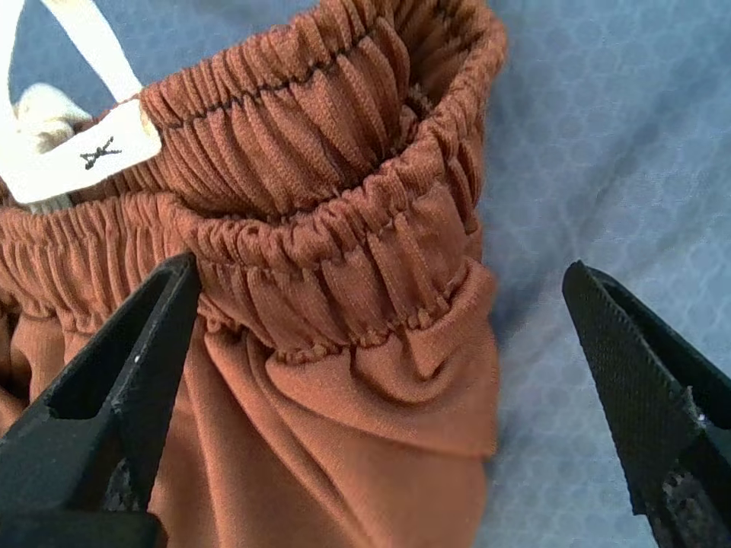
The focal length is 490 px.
distance the spot at <130, 23> and the stretchy waistband at <314, 252>
Report lengths in centimetres.
=> 11.3
How far is the spot at <130, 23> from me, looking through this camera in centimetres?
=> 15.7
Distance between the spot at <394, 287> and the spot at <675, 509> please
Report lengths in centimetres.
=> 6.2
Can you measure the spot at <180, 445> to the spot at <366, 283> in centimetres?
=> 8.2
5 centimeters — is the stretchy waistband at <314, 252> closer than that to the camera? Yes or no?
=> no
how far away is the spot at <180, 445> from the camera in this shot
Report lengths in centimetres.
=> 14.5
Is the spot at <675, 509> nearer the camera than the spot at <366, 283> is? Yes or no?
=> yes
Between the spot at <445, 430> and the spot at <159, 156>, what's the distance in centimetres?
=> 9.7
